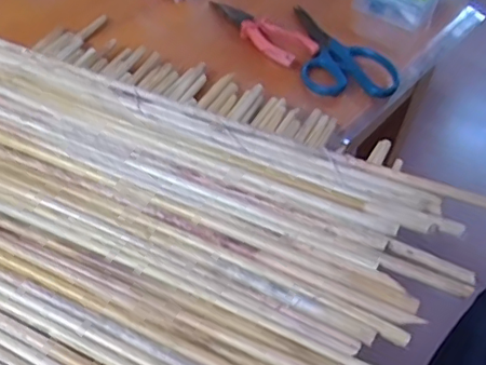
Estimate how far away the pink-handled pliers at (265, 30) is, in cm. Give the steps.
Edge pixels: (210, 4), (319, 46)
Actual size across the line of sight ≈ 12.7 cm
Apparent size = √((319 − 210)² + (46 − 4)²) = 117 px
Focal length ≈ 620 px
Depth = focal length × actual size / apparent size = 620 × 12.7 / 117 = 67.3 cm
